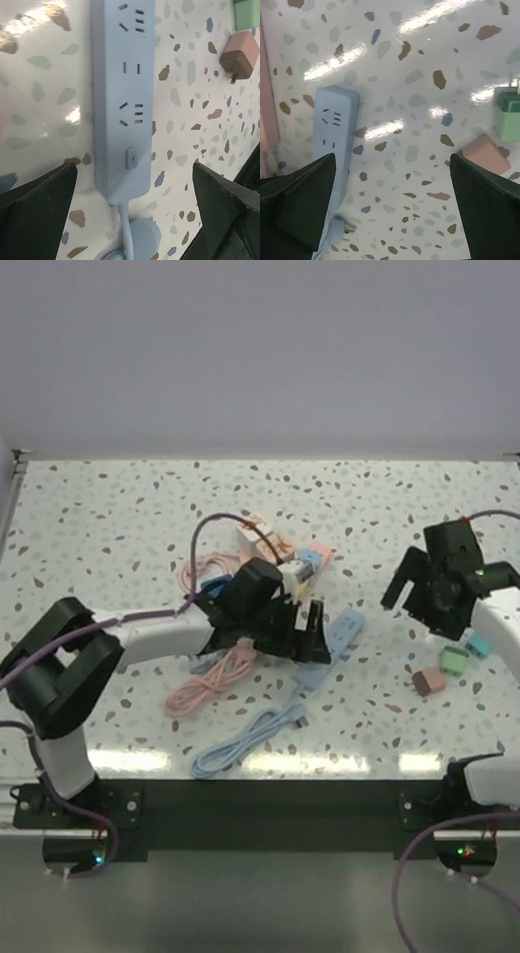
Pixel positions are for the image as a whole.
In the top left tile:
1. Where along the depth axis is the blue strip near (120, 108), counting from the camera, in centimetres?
16.2 centimetres
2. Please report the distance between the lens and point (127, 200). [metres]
0.179 metres
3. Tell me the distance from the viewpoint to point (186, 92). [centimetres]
23.6 centimetres
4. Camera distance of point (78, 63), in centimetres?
16.7 centimetres
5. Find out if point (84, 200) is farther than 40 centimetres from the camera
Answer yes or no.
no
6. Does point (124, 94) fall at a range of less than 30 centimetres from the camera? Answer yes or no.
yes
